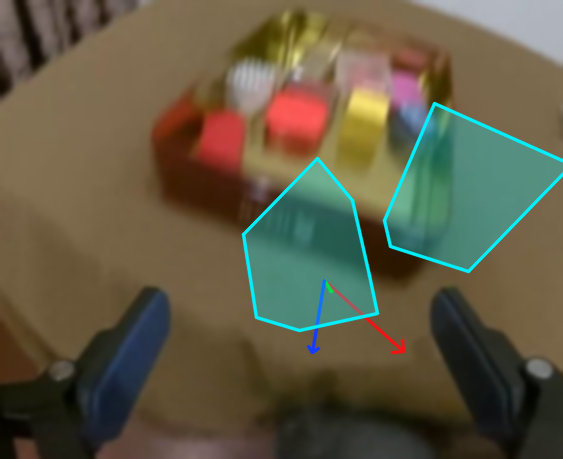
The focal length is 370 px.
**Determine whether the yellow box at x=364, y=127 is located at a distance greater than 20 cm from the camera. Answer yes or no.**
Yes.

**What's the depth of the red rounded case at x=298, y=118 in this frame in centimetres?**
Around 26.3 cm.

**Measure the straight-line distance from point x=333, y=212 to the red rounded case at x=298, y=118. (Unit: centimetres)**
Around 10.7 cm.

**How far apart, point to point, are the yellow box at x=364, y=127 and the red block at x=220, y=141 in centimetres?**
Around 10.7 cm.

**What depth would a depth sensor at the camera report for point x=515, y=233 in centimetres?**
Around 23.8 cm.

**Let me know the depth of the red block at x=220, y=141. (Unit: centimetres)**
Around 24.2 cm.

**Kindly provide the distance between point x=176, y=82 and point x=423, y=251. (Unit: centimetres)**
Around 25.6 cm.

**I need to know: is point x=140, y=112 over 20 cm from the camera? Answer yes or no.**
Yes.

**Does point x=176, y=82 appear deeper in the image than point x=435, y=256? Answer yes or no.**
Yes.

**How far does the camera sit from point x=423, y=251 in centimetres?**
Around 18.8 cm.

